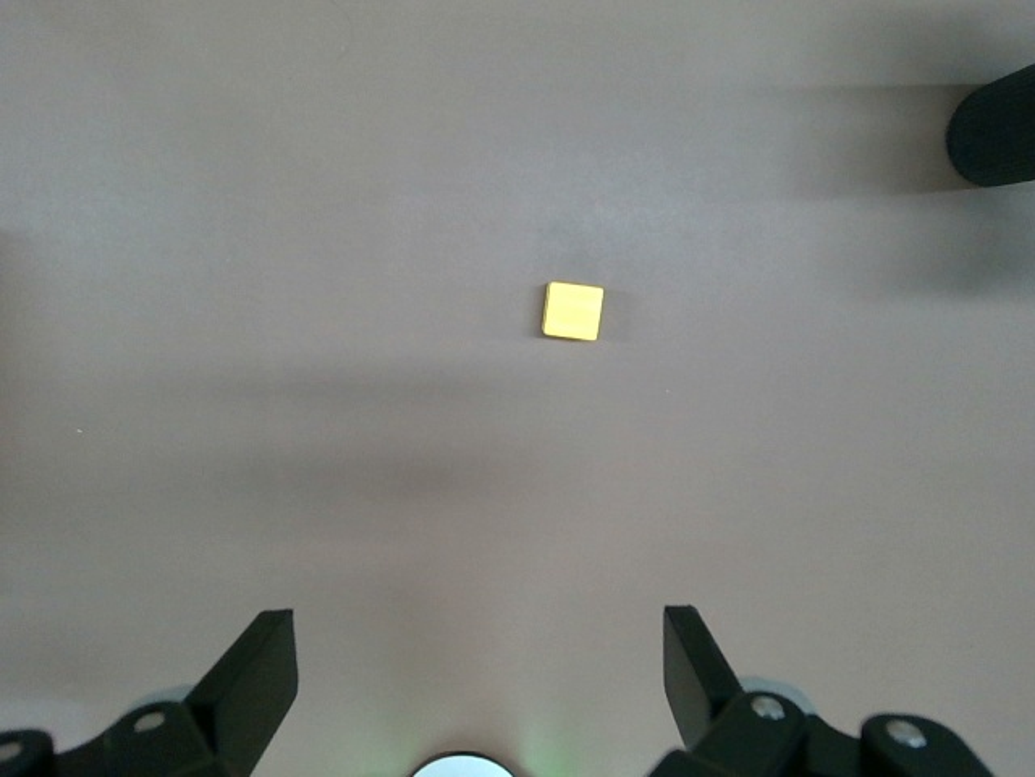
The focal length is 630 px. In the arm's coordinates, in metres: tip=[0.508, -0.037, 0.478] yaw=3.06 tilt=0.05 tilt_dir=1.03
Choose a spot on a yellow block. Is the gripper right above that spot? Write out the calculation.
Yellow block: at (573, 303)
Where the gripper would land: (516, 374)
Error right in the image ≈ 0.055 m
Error up in the image ≈ 0.073 m
Image right, in the arm's axes = (cos(yaw), sin(yaw)) = (cos(3.06), sin(3.06)) = (-0.997, 0.082)
Image up, in the arm's axes = (-sin(yaw), cos(yaw)) = (-0.082, -0.997)
Move = error right · image right + error up · image up = 0.055 · (-0.997, 0.082) + 0.073 · (-0.082, -0.997) = (-0.061, -0.068) m
Goal = tip + move = (0.508, -0.037) + (-0.061, -0.068) = (0.447, -0.105) m
Length of the move = √((-0.061)² + (-0.068)²) = 0.091 m
Lined up (within 0.02 m)? 0.091 ≥ 0.02, so no
